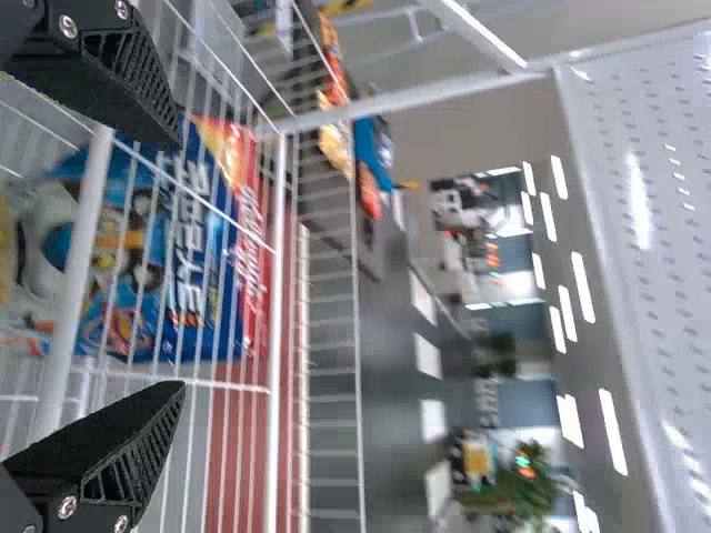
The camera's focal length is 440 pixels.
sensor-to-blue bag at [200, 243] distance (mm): 456
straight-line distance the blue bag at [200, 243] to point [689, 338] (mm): 459
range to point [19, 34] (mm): 86
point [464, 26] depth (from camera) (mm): 436
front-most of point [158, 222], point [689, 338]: point [689, 338]
